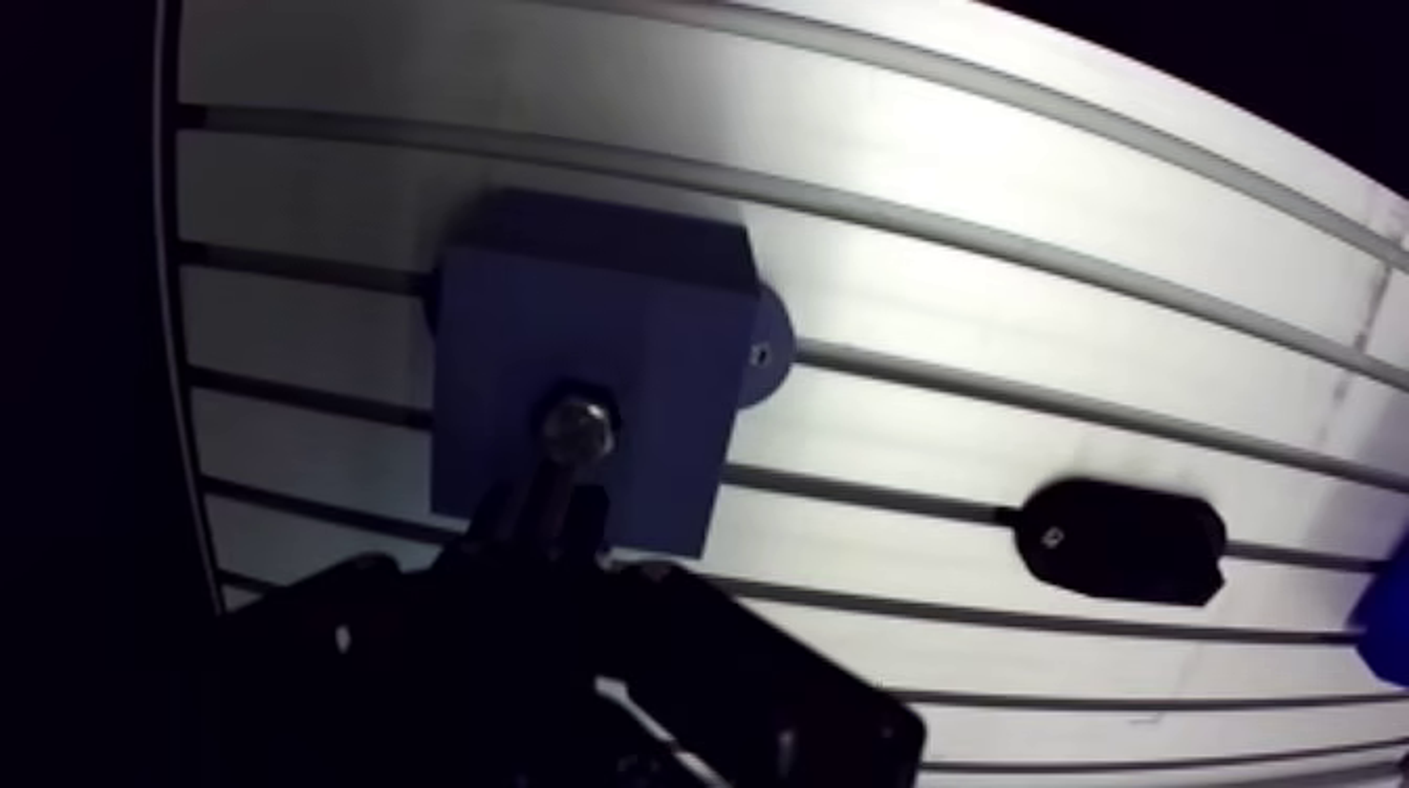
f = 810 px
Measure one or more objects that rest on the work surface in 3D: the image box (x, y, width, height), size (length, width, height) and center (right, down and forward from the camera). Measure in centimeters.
black plastic part: [1004, 480, 223, 126]; [10.0, 3.5, 3.9]; [16.8, 5.6, 27.5] cm

